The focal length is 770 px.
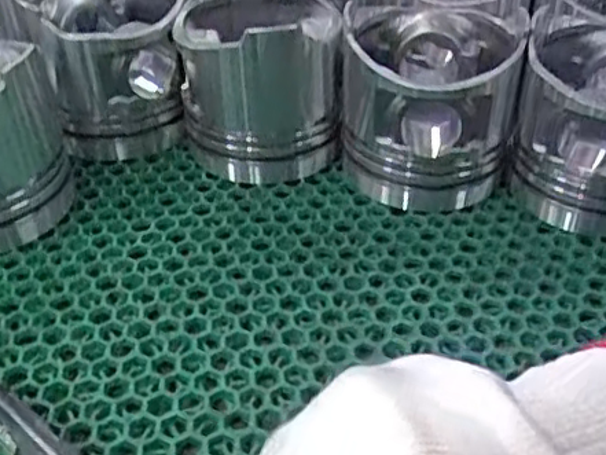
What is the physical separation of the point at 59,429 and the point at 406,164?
0.645ft

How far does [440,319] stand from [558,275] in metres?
0.07

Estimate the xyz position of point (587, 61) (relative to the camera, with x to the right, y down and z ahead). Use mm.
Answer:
(150, -87, 398)

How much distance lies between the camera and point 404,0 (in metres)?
0.43

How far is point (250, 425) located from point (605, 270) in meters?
0.18

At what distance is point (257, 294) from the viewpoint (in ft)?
1.16

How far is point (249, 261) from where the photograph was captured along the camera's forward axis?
0.37m

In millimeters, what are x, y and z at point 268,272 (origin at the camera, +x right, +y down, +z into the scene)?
(-16, 21, 365)

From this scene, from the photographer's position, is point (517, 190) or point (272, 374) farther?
point (517, 190)

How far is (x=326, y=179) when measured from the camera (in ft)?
1.37

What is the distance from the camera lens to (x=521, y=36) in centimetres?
36.6

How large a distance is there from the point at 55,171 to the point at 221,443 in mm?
182

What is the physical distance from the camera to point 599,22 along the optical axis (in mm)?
401

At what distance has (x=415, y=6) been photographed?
0.42 m

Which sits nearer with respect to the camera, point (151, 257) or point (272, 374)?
point (272, 374)

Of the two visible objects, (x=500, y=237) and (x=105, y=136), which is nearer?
(x=500, y=237)

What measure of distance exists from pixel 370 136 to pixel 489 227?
3.01 inches

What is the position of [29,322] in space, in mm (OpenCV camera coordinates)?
(-120, 41, 347)

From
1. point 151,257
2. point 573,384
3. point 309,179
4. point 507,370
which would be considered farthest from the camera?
point 309,179

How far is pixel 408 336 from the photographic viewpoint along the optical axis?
1.098 ft

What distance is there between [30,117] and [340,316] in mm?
176

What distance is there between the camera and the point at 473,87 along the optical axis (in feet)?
1.16

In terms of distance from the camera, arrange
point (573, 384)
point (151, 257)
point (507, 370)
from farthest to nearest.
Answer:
point (151, 257), point (507, 370), point (573, 384)
